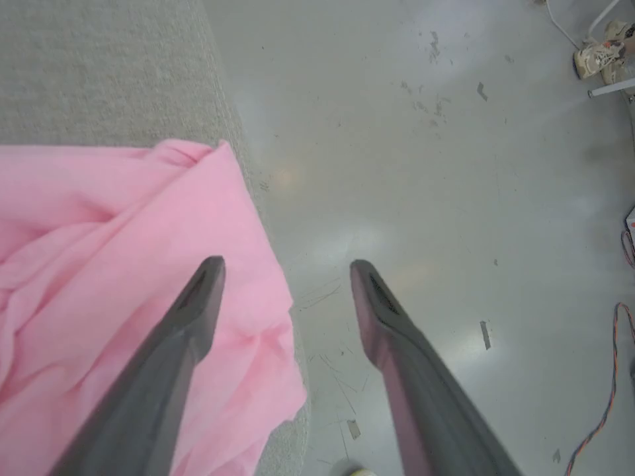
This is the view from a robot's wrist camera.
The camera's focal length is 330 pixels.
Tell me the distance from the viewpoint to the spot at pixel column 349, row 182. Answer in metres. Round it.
0.46 m

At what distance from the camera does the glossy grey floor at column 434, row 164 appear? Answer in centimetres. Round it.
56 cm

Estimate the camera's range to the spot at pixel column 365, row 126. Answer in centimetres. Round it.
49 cm

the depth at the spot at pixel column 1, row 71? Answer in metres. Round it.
0.12 m

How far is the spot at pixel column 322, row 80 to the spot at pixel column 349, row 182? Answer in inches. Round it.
6 in

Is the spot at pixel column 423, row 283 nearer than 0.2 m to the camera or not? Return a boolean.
false

